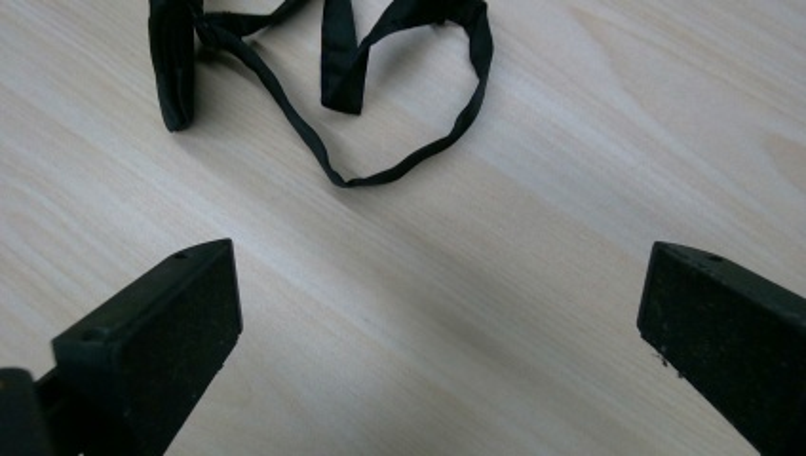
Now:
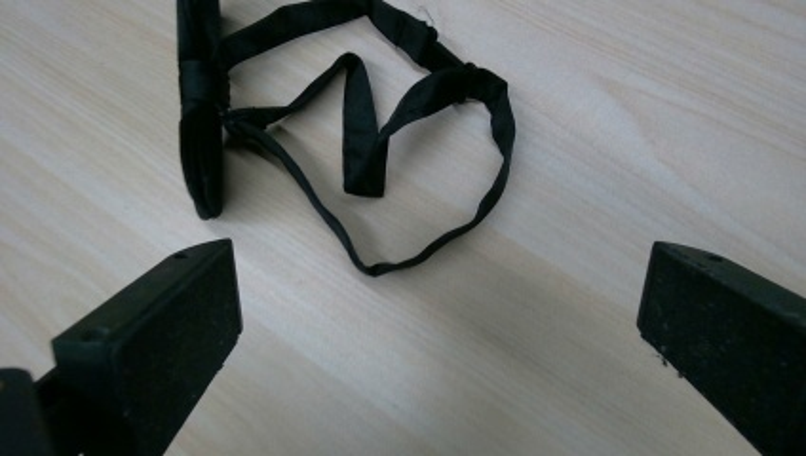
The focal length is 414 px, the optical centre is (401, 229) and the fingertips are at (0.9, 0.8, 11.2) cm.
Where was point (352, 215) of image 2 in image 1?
[328, 132]
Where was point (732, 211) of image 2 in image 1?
[687, 140]
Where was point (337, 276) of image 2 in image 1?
[311, 193]
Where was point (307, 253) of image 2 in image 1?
[280, 170]
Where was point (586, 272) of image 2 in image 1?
[554, 193]
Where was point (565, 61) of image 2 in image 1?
out of view
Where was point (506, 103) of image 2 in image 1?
[485, 24]
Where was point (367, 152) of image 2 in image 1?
[346, 69]
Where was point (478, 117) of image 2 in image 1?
[456, 40]
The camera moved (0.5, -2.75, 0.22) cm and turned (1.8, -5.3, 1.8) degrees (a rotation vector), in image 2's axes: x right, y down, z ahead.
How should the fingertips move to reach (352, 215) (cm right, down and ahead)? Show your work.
In image 1: (328, 132)
Lens distortion: small
Without the rotation = (328, 132) rotated by (-1.8, 5.3, -1.8) degrees = (365, 148)
Shift in y = 148 − 215 = -67 px
Pixels from centre = 148 − 229 = -81 px
Depth = (focal length × move down − pixels from centre × move ahead) / shift = (414 × (-2.75) − (-81) × 0.22) / (-67) = (-1138.5 − (-17.82)) / (-67) = -1120.68 / (-67) = 16.7 cm
Right of the camera = (x − centre x) × depth / focal length = (352 − 401) × 16.7 / 414 = -2.0 cm
Down from the camera = (y − centre y) × depth / focal length = (215 − 229) × 16.7 / 414 = -0.6 cm
From the fingertips = (right, down, depth) − fingertips = (-2.0, -0.6, 16.7) − (0.9, 0.8, 11.2) = (-2.9, -1.4, 5.5) cm
Between the fingers? no
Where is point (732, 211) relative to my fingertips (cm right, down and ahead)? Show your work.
In image 1: (687, 140)
Lens distortion: small
Without the rotation = (687, 140) rotated by (-1.8, 5.3, -1.8) degrees = (742, 137)
Shift in y = 137 − 211 = -74 px
Pixels from centre = 137 − 229 = -92 px
Depth = (focal length × move down − pixels from centre × move ahead) / shift = (414 × (-2.75) − (-92) × 0.22) / (-74) = (-1138.5 − (-20.24)) / (-74) = -1118.26 / (-74) = 15.1 cm
Right of the camera = (x − centre x) × depth / focal length = (732 − 401) × 15.1 / 414 = 12.1 cm
Down from the camera = (y − centre y) × depth / focal length = (211 − 229) × 15.1 / 414 = -0.7 cm
From the fingertips = (right, down, depth) − fingertips = (12.1, -0.7, 15.1) − (0.9, 0.8, 11.2) = (11.2, -1.5, 3.9) cm
Between the fingers? no
